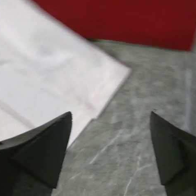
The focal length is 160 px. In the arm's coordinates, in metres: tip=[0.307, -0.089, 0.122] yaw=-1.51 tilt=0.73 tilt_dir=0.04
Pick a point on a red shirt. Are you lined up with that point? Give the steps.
Red shirt: at (125, 19)
Spot straight below the gripper: (111, 98)
Gap right in the image ≈ 0.018 m
Gap up in the image ≈ 0.108 m
Image right, in the arm's axes = (cos(yaw), sin(yaw)) = (cos(-1.51), sin(-1.51)) = (0.061, -0.998)
Image up, in the arm's axes = (-sin(yaw), cos(yaw)) = (0.998, 0.061)
Move = gap right × image right + gap up × image up = 0.018 × (0.061, -0.998) + 0.108 × (0.998, 0.061) = (0.109, -0.011) m
Goal = tip + move = (0.307, -0.089) + (0.109, -0.011) = (0.416, -0.100) m
Length of the move = √(0.109² + (-0.011)²) = 0.110 m
Lined up (within 0.02 m)? 0.110 ≥ 0.02, so no
